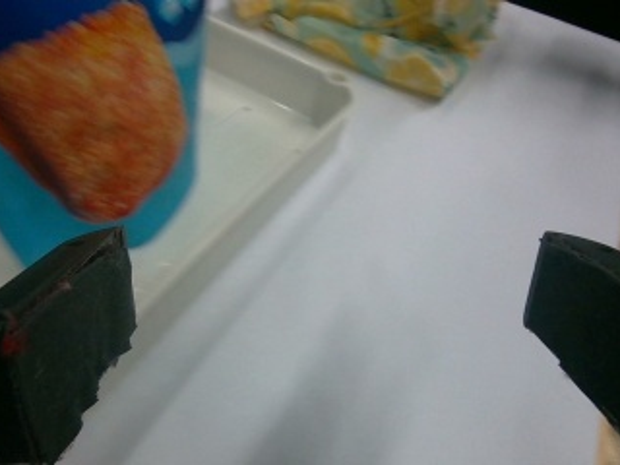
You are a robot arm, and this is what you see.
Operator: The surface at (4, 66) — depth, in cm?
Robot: 11.7 cm
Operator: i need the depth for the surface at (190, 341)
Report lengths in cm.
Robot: 17.8 cm
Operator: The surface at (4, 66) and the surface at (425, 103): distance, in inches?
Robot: 11.5 in
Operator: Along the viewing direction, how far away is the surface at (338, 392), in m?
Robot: 0.177 m
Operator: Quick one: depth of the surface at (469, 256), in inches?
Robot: 9.5 in
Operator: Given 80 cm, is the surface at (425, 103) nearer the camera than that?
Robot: yes
